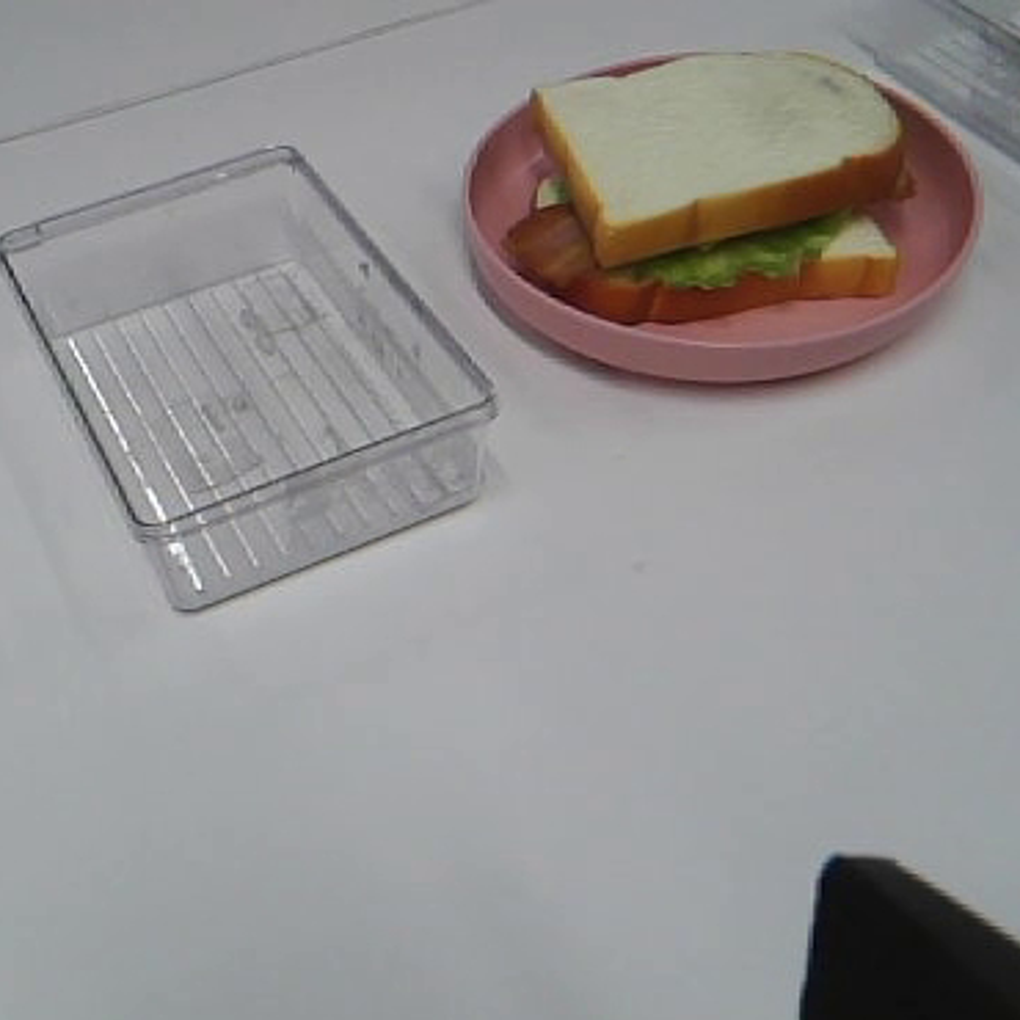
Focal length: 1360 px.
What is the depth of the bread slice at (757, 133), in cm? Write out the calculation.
Actual size ≈ 13.3 cm
Edge pixels: (569, 179), (888, 102)
Apparent size = sqrt((888 - 569)^2 + (179 - 102)^2) = 328 px
Depth = focal length * actual size / apparent size = 1360 * 13.3 / 328 = 55.1 cm
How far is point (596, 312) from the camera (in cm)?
54.5
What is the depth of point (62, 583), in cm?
48.7
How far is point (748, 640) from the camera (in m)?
0.448
